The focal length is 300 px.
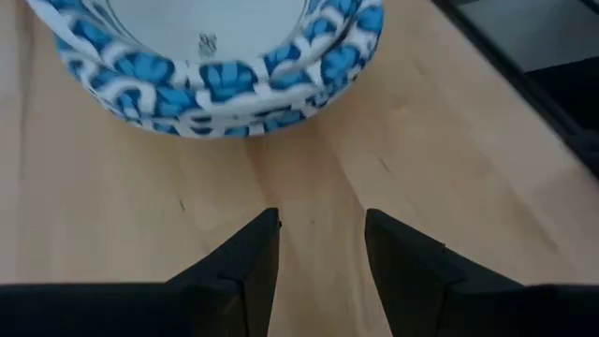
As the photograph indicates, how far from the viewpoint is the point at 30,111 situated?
0.207 m

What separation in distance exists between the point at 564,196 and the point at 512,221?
42mm

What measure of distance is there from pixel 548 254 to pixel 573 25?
222mm

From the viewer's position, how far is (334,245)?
16.9 cm

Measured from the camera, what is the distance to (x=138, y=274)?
159mm

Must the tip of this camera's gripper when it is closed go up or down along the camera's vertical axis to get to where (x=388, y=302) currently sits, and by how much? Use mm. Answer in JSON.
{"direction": "down", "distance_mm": 19}

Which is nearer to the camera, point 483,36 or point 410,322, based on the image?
point 410,322

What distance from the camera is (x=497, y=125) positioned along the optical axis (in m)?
0.210

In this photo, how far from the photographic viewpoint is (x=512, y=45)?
0.817 ft

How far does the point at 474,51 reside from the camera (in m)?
0.245

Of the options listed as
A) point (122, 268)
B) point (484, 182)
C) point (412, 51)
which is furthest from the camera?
point (412, 51)

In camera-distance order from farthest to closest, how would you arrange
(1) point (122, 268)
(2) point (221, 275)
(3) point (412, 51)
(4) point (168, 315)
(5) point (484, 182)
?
(3) point (412, 51) → (5) point (484, 182) → (1) point (122, 268) → (2) point (221, 275) → (4) point (168, 315)

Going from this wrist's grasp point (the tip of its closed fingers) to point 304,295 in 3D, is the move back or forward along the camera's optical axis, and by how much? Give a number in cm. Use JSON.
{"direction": "forward", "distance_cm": 4.7}

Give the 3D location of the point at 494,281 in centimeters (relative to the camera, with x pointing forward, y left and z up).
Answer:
(6.0, -3.9, -2.2)

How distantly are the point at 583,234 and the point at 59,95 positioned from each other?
35.2 centimetres

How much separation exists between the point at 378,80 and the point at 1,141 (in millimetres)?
260

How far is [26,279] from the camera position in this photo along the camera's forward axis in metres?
0.157

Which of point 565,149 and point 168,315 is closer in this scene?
point 168,315

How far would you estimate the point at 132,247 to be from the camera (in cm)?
16.6

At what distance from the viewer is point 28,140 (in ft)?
0.643

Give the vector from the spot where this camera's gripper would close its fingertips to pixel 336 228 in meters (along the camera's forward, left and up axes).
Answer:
(0.064, -0.010, -0.014)

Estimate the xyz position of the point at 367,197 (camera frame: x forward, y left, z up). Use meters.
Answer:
(0.183, -0.039, -0.015)

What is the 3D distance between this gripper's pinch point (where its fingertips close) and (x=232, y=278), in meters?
0.055

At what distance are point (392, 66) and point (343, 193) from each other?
11.6cm

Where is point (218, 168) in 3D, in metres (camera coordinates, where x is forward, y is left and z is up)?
(0.190, 0.052, 0.002)

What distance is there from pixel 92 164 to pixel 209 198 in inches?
3.16

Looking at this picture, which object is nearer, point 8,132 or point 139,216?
point 139,216
